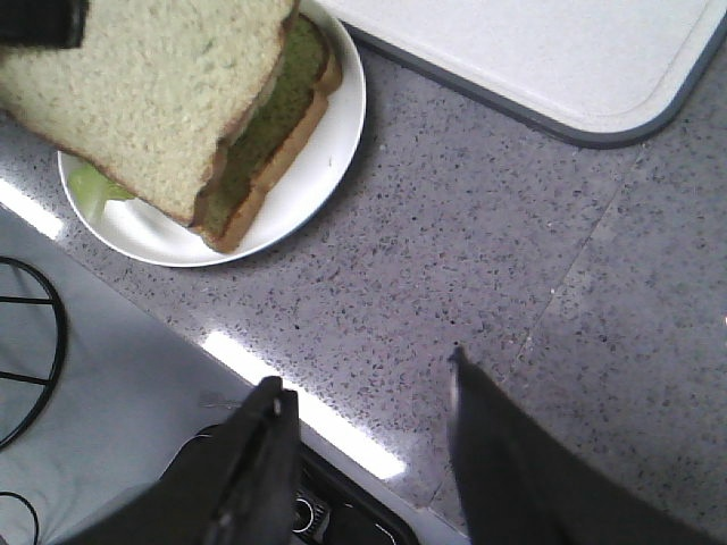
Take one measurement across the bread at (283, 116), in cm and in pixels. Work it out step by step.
Actual span ≈ 13.5 cm
Opposite edges: (215, 249), (325, 37)
Span in the image = √((325 - 215)² + (249 - 37)²) = 239 px
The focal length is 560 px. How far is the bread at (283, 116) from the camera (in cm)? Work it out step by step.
Depth = focal length · actual span / span in the image = 560 · 13.5 / 239 = 31.6 cm
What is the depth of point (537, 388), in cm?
26.6
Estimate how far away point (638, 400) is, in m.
0.257
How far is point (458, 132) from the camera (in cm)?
31.2
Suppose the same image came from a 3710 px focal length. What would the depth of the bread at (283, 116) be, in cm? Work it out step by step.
Depth = focal length · actual span / span in the image = 3710 · 13.5 / 239 = 209.6 cm
